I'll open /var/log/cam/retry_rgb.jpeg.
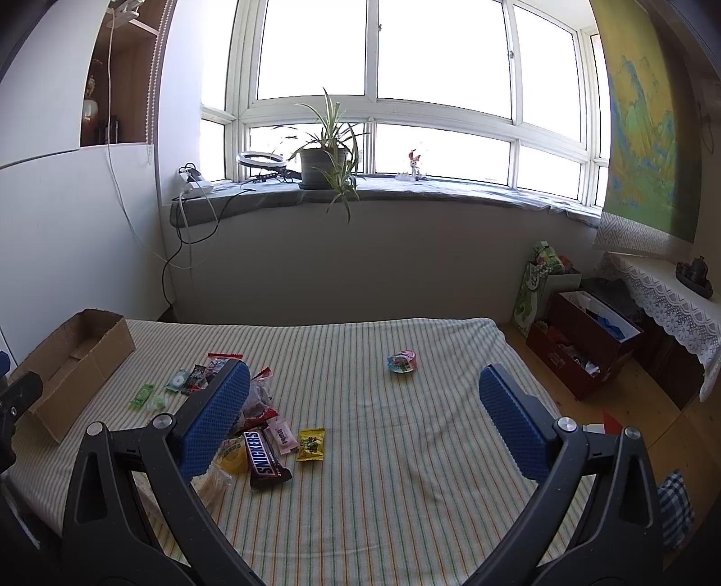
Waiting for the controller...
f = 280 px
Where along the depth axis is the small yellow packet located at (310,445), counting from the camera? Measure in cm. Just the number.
24.2
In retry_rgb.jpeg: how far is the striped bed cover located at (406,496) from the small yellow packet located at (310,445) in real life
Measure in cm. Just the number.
10.7
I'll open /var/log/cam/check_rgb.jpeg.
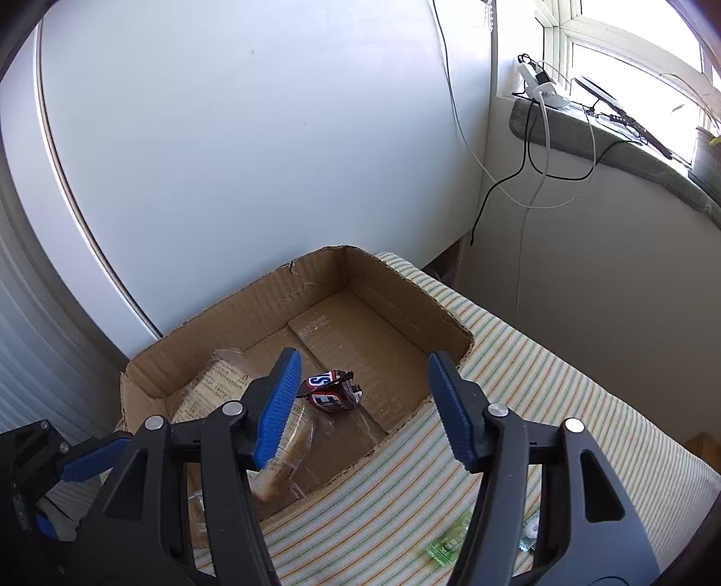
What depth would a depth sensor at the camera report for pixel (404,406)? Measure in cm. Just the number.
21.0
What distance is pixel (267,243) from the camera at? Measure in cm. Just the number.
26.3
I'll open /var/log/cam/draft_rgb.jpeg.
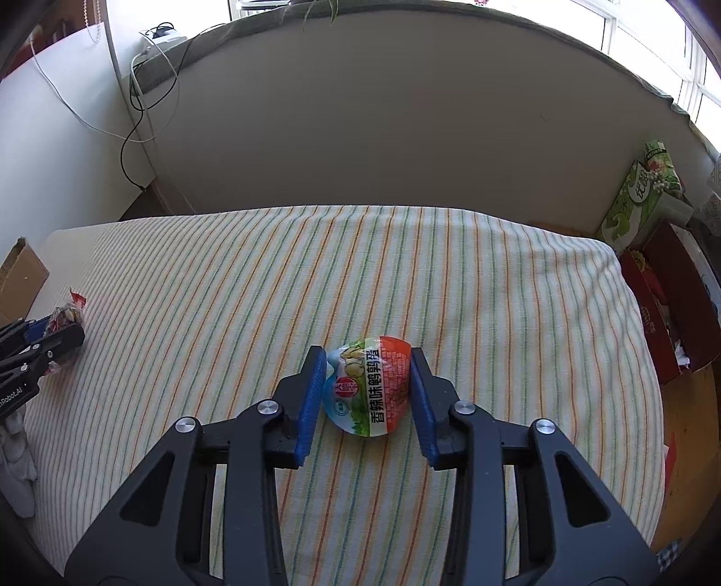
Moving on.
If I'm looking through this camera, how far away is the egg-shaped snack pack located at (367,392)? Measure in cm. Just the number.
10.2
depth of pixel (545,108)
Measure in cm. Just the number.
33.6
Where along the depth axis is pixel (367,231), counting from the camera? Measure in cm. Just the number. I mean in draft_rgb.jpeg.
17.4
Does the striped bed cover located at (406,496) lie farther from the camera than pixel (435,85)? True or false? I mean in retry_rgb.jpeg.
false
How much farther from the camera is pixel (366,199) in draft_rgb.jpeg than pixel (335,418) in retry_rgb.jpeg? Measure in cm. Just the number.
26.3
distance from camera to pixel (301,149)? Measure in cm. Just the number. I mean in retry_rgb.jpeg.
65.7
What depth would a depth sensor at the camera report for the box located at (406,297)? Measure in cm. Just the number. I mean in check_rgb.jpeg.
23.8
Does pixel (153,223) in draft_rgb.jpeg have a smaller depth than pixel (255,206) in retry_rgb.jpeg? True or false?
true
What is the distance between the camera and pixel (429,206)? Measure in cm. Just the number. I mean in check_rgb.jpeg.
43.3
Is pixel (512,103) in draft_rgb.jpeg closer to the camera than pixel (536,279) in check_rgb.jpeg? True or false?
true
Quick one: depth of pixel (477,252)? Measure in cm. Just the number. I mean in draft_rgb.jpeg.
15.7
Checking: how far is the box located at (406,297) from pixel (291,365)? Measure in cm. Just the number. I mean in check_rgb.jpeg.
15.0
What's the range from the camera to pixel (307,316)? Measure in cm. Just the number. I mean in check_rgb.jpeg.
27.9
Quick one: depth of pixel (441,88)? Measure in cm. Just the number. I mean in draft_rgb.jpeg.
35.6
